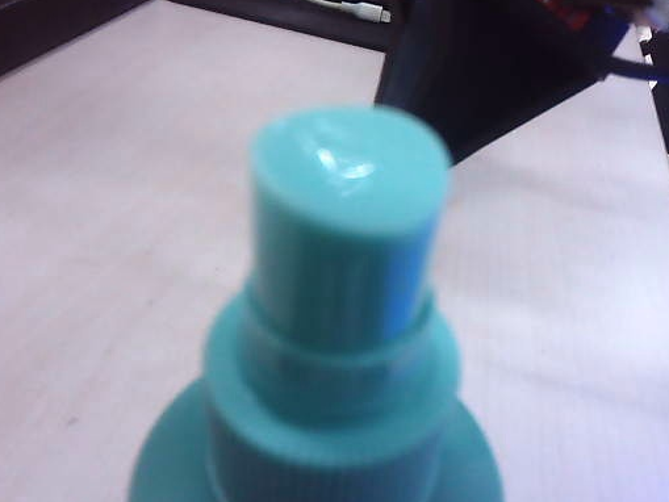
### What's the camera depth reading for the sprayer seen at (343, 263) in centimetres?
5.7 cm

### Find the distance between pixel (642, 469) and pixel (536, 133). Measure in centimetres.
18.8 cm

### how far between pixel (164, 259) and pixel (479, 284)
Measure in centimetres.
10.8 cm

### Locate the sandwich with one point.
no sandwich visible

